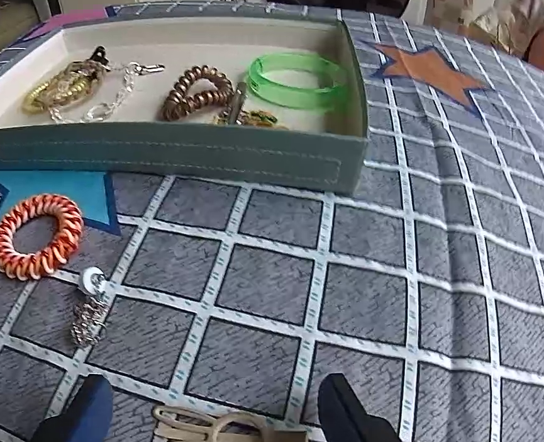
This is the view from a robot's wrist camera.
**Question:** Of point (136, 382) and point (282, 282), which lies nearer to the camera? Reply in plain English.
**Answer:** Closer: point (136, 382)

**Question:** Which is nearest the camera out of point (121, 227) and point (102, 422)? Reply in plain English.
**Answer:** Closer: point (102, 422)

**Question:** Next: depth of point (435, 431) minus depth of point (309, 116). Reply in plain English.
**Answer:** Roughly -13.1 cm.

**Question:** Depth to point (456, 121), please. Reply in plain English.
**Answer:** Point (456, 121) sits about 27.5 cm away.

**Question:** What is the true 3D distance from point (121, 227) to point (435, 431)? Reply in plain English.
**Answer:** My estimate is 16.7 cm.

